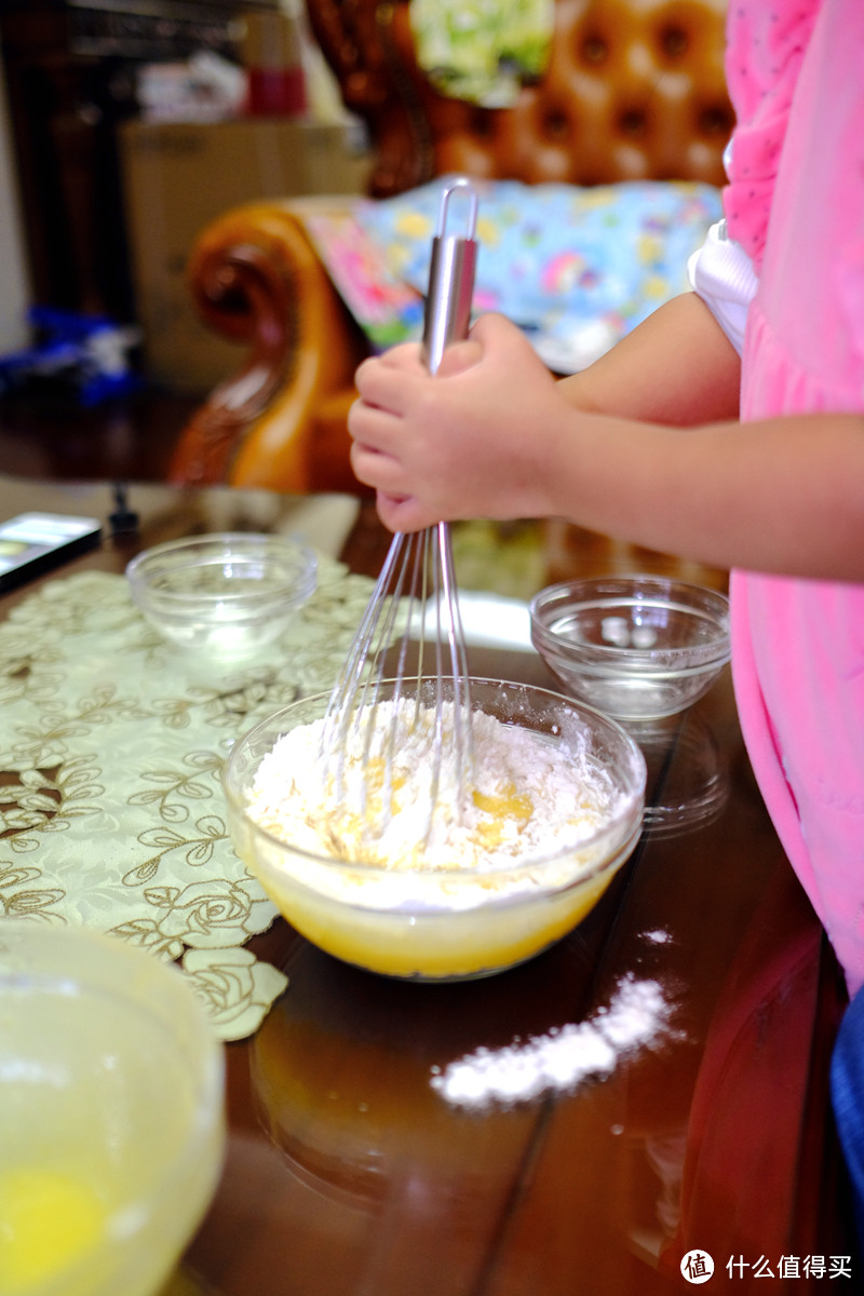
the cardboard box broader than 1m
nope
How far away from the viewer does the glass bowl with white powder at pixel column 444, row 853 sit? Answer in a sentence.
It's 0.62m away.
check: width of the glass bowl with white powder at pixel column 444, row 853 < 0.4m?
yep
